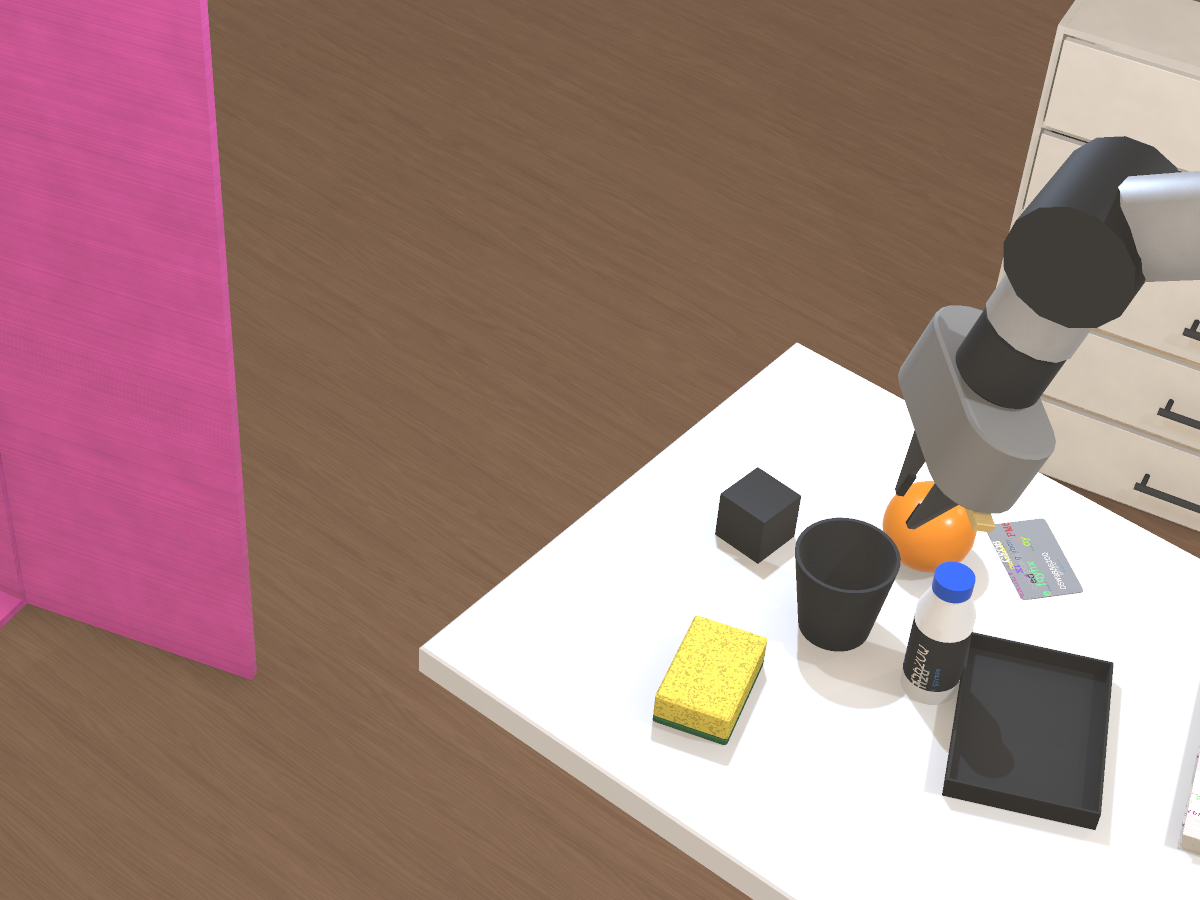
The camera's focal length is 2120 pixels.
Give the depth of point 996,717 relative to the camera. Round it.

1.6 m

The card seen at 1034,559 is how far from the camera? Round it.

1.7 m

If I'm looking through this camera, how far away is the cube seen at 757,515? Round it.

1.7 m

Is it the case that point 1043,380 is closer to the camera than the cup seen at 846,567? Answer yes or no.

yes

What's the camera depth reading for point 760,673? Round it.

1.6 m

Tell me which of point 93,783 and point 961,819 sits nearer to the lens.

point 961,819

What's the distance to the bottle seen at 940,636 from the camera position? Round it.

1.6 m

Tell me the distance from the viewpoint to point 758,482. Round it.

1.7 m

